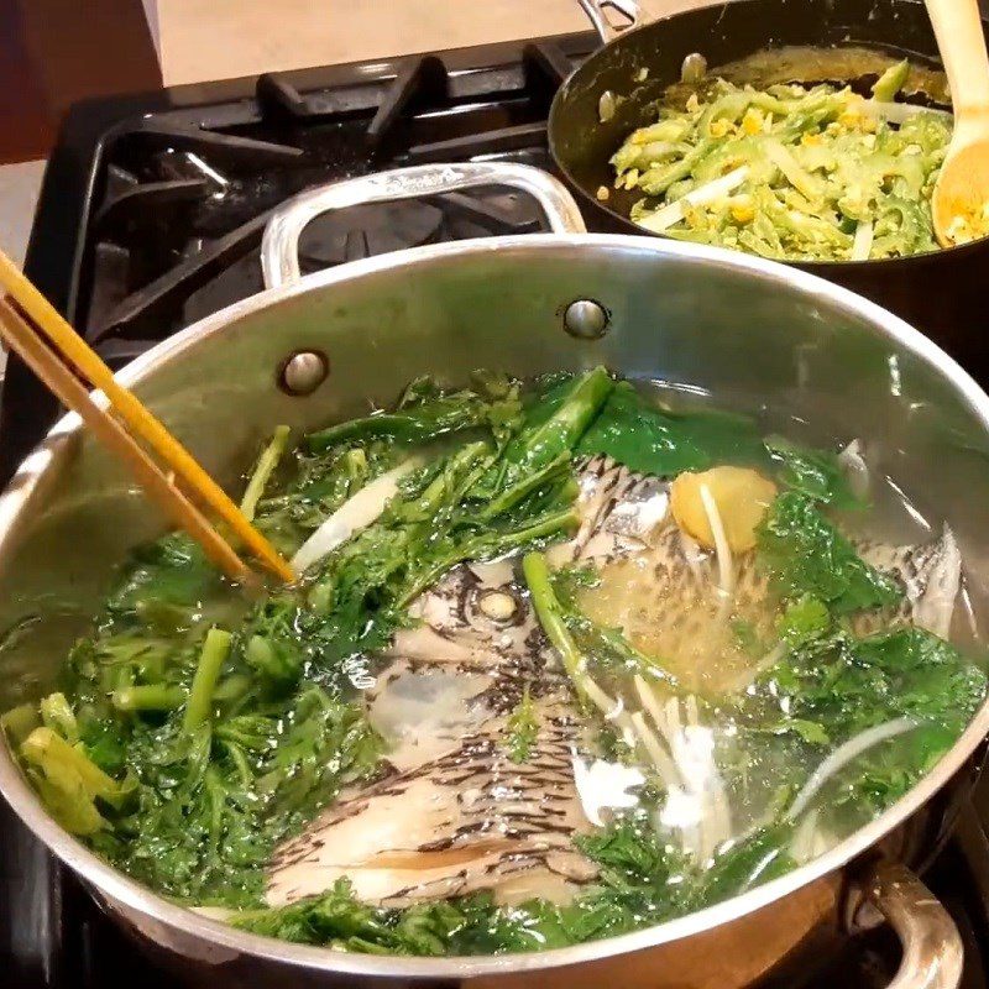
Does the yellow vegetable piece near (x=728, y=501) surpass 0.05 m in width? No.
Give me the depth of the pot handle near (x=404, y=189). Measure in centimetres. About 62.7 cm from the camera.
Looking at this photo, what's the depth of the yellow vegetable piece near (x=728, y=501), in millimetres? Depth: 628 mm.
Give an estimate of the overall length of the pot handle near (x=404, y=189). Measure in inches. around 4.3 in
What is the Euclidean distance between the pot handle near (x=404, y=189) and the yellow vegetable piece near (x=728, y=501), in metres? Just about 0.167 m.
